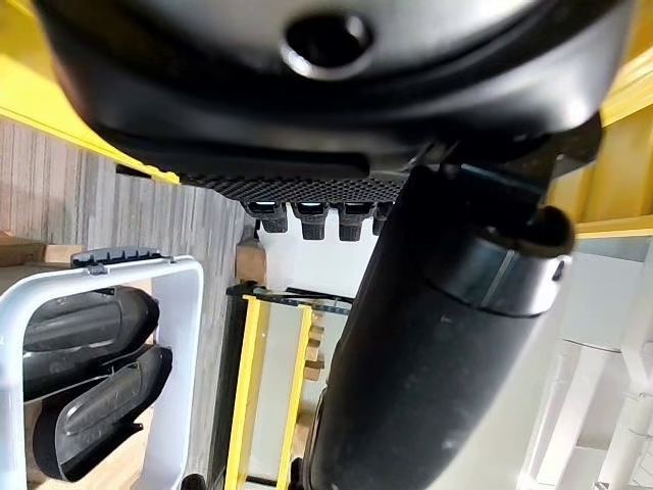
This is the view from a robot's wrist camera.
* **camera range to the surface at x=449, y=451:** 7.3 centimetres
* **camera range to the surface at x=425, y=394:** 6.6 centimetres
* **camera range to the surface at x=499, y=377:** 6.4 centimetres
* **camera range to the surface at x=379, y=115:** 4.8 centimetres
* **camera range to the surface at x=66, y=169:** 81.2 centimetres
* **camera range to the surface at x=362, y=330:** 7.1 centimetres
